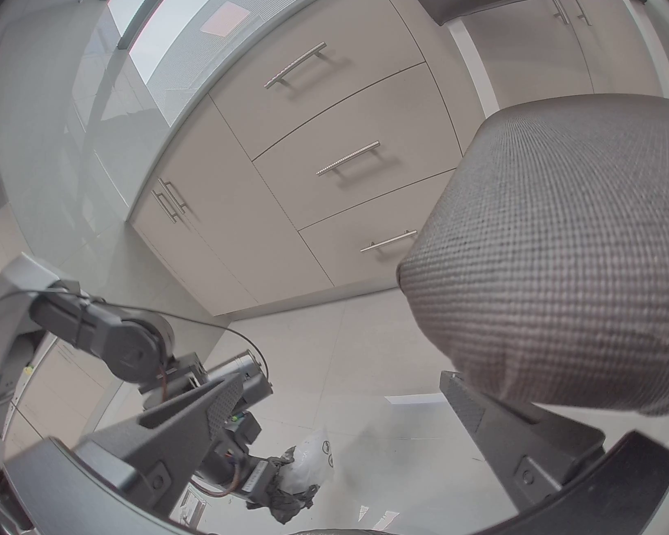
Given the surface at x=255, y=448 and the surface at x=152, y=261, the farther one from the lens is the surface at x=152, y=261.
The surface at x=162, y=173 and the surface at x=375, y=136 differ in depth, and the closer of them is the surface at x=375, y=136.
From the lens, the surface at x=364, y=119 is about 37.7 cm away.
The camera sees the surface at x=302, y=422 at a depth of 47.0 cm.
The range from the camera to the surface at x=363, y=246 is 57.3 cm.
